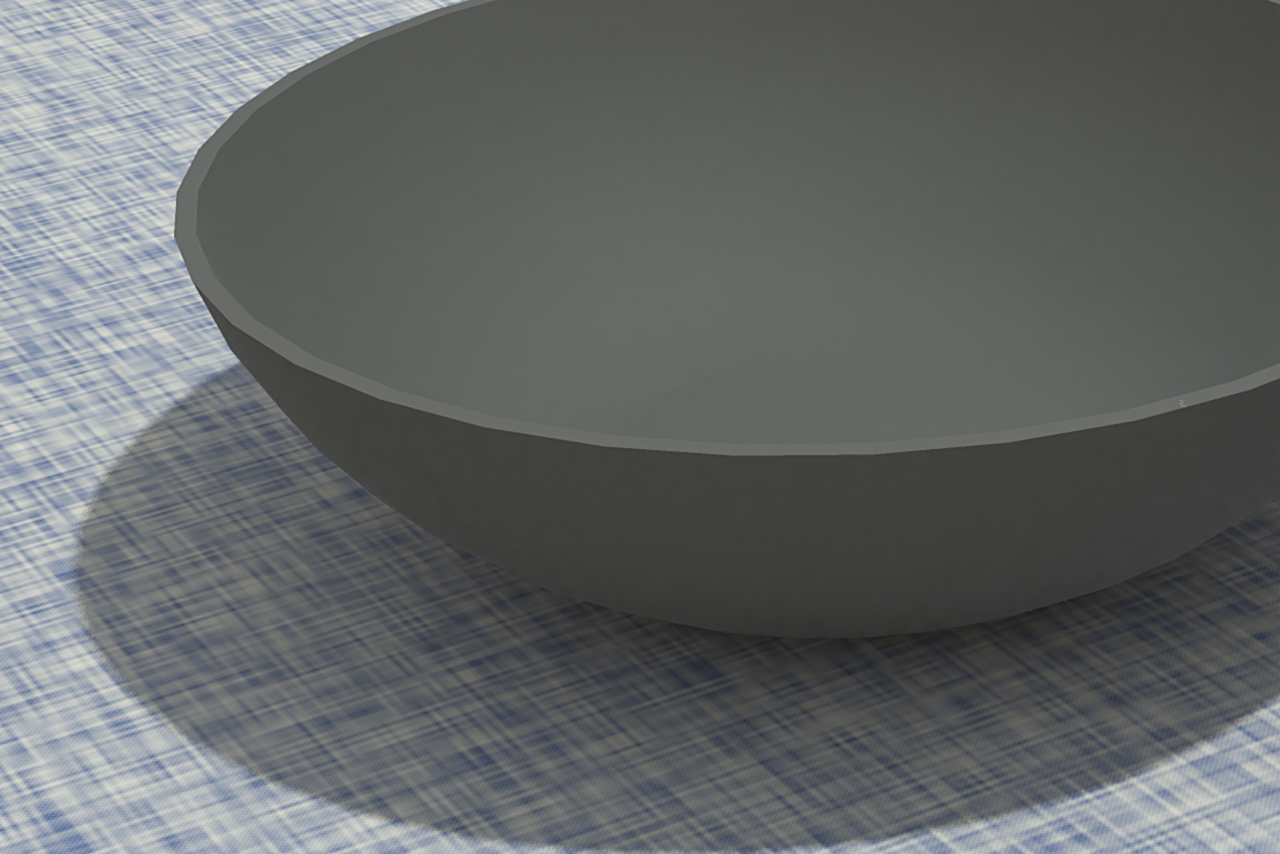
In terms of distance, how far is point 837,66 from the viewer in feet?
1.92

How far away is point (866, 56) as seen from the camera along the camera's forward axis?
58.5cm

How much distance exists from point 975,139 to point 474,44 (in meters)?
0.08

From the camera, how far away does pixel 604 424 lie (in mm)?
544

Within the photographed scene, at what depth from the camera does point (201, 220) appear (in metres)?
0.50

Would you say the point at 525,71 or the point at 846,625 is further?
the point at 525,71

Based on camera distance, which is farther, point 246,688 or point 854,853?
point 246,688

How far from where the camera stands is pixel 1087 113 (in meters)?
0.57

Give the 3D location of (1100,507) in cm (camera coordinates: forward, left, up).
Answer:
(43.9, -5.6, -1.0)

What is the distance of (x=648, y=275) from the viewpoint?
1.876 feet

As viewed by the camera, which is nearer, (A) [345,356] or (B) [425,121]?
(A) [345,356]

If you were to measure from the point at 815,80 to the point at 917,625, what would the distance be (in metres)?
0.14

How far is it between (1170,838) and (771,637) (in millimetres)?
71

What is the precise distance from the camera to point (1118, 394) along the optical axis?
542 mm

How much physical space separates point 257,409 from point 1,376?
0.150ft

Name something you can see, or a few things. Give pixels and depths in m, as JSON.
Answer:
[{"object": "bowl", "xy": [774, 293], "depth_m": 0.573}]

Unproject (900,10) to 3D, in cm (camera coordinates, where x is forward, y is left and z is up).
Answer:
(58.5, -4.2, 6.7)

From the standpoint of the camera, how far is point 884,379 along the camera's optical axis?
1.814 ft
